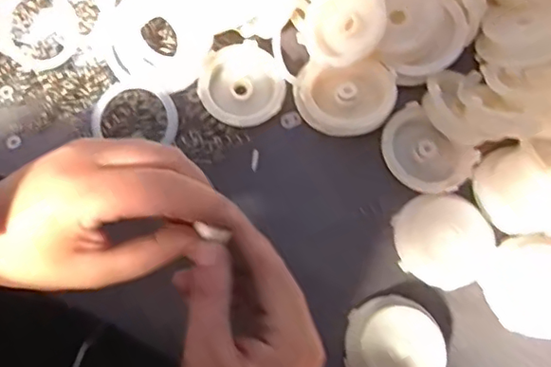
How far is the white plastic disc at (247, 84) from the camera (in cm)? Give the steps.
Edges: (197, 85), (287, 85)
Real size ≈ 5.8 cm
Apparent size = 287 - 197 = 90 px
Focal length ≈ 570 px
Depth = focal length × real size / apparent size = 570 × 5.8 / 90 = 36.7 cm
